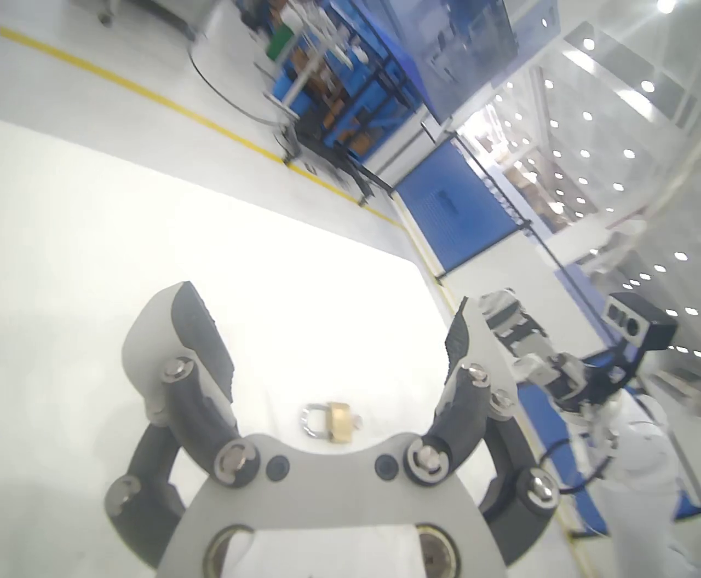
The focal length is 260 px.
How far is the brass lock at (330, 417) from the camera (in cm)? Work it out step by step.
Real size ≈ 4.4 cm
Opposite edges: (329, 440), (332, 402)
Size in pixels = √((332 - 329)² + (440 - 402)²) = 38 px
Depth = focal length · real size / size in pixels = 260 · 4.4 / 38 = 30.1 cm
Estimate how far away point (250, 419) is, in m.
0.261
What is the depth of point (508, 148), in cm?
432.2
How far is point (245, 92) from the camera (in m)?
2.167
